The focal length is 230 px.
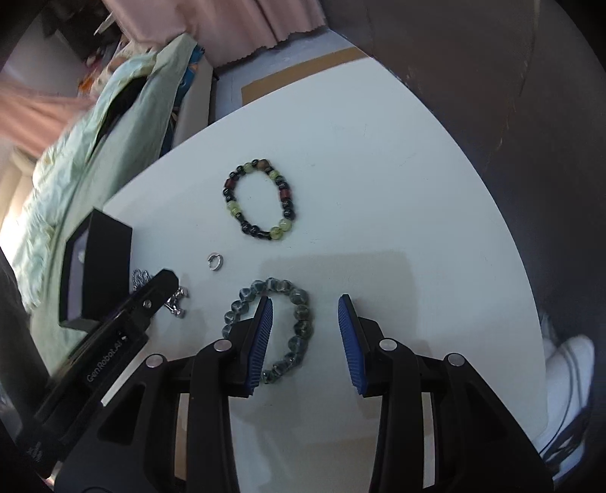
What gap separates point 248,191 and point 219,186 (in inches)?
1.33

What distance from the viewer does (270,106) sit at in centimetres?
20.8

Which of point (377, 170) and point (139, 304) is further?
point (377, 170)

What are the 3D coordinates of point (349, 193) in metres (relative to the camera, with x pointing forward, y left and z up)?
(0.149, -0.030, 0.033)

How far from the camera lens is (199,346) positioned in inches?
5.86

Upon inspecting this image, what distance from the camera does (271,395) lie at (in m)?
0.122

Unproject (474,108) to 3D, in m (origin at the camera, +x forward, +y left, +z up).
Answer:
(0.414, -0.454, 0.357)

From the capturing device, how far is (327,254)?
0.141 meters

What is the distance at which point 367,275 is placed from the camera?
0.129 metres

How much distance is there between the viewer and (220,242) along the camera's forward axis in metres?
0.172

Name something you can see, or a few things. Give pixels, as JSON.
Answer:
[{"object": "white shoe", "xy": [567, 364]}, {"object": "small silver ring", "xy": [214, 262]}, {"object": "grey-green bead bracelet", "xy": [301, 322]}]

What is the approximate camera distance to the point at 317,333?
128 millimetres

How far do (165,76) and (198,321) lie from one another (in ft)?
2.961

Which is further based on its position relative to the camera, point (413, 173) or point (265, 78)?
point (265, 78)

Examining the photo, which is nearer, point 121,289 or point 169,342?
point 169,342

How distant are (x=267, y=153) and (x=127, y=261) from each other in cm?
19.2

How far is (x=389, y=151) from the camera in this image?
149 millimetres

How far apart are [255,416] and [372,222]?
0.486 feet
